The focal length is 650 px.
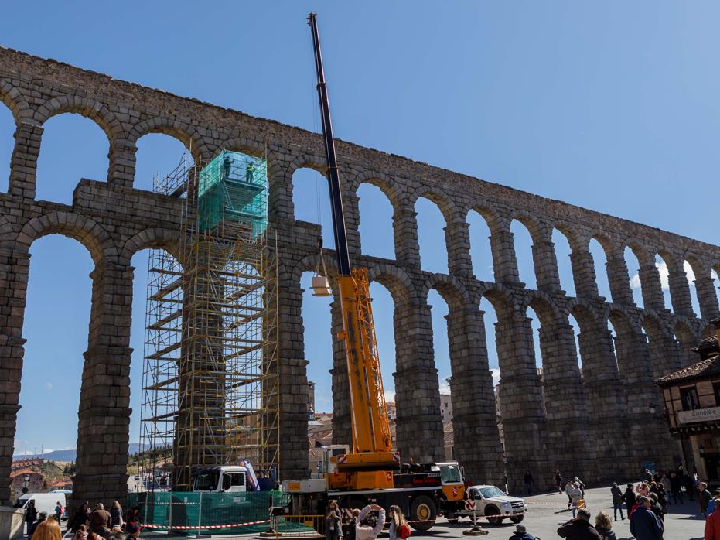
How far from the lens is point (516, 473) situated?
111ft

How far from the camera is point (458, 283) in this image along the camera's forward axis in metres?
34.7

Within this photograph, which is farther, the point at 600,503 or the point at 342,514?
the point at 600,503

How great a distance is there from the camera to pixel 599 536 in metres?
7.64

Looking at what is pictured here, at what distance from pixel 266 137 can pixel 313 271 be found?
22.9 feet

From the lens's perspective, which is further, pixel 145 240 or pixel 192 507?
pixel 145 240

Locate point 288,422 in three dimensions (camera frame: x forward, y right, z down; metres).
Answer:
(25.83, -2.86, 6.13)

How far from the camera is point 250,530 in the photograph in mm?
19686

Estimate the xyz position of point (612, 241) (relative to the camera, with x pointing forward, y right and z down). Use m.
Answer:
(44.61, 17.11, -1.92)

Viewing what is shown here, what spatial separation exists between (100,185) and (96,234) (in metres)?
2.11

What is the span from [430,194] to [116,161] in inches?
681

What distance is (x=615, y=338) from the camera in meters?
42.6

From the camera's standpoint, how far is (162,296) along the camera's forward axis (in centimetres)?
2625

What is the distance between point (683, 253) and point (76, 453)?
44.5 m

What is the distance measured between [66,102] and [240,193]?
25.6ft

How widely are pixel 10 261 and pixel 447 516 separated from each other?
57.7 ft

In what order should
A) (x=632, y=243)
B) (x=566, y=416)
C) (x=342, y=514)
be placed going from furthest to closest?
1. (x=632, y=243)
2. (x=566, y=416)
3. (x=342, y=514)

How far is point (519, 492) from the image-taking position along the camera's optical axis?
3298 centimetres

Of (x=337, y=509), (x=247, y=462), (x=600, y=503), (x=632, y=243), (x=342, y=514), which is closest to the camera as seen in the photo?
(x=337, y=509)

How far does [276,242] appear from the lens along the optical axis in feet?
93.2

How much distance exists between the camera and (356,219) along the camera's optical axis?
3197cm

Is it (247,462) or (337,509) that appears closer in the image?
(337,509)

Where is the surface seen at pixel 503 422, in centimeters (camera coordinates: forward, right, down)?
(3563, 784, 834)
